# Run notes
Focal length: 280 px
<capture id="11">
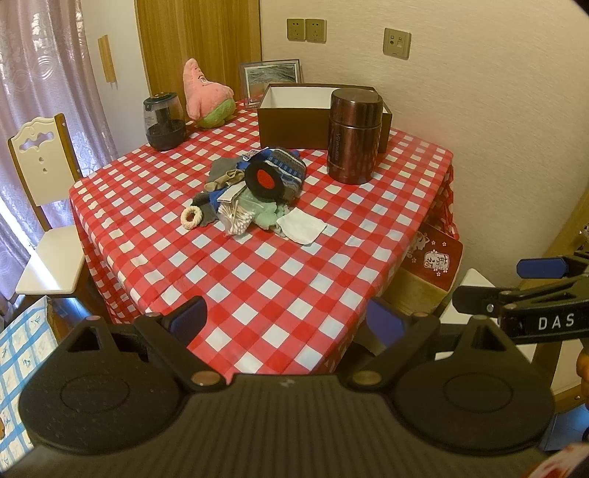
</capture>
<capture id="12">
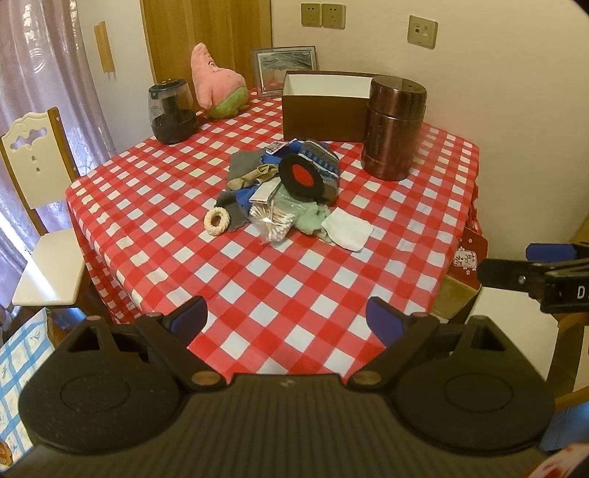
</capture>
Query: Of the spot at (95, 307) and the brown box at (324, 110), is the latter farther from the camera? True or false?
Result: false
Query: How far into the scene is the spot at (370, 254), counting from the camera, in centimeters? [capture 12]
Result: About 40.0cm from the camera.
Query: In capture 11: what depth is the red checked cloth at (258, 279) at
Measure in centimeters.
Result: Close to 41.7cm.
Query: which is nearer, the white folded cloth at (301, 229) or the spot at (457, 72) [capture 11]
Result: The white folded cloth at (301, 229), it seems.
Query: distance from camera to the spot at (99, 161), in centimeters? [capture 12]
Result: I'd estimate 128.2cm.
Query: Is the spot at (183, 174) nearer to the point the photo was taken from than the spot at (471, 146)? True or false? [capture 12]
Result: true
